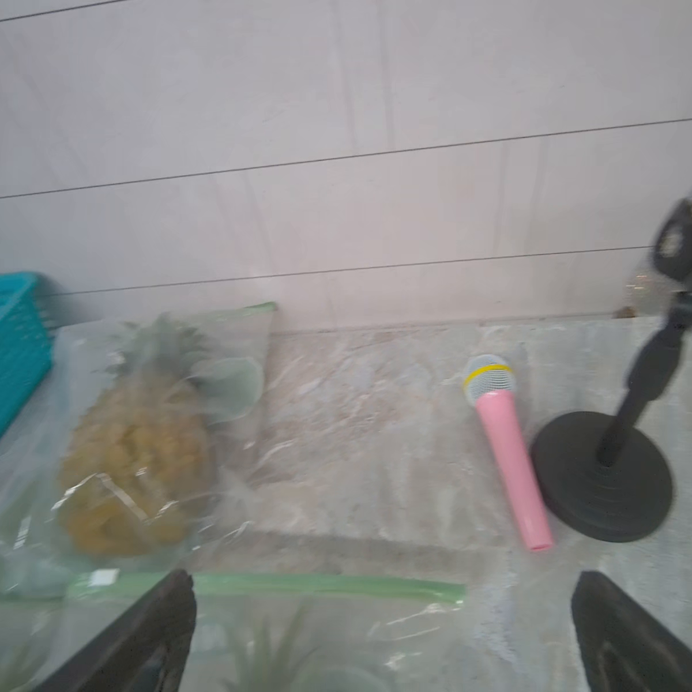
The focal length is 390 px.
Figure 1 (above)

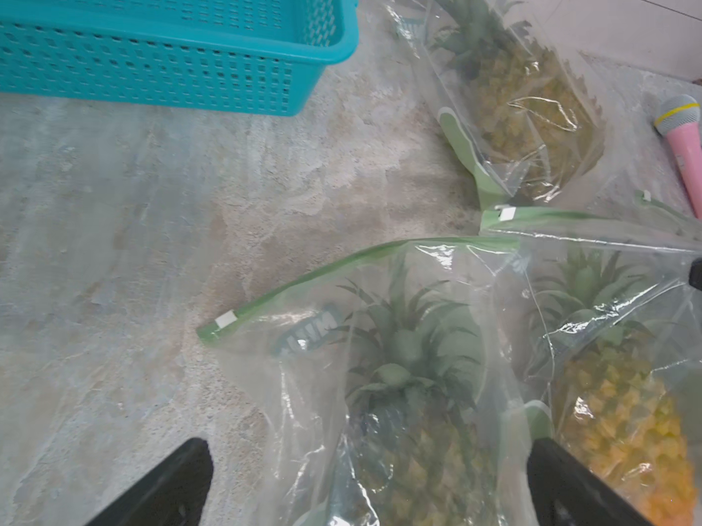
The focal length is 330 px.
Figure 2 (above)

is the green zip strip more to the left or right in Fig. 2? left
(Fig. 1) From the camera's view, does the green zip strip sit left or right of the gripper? right
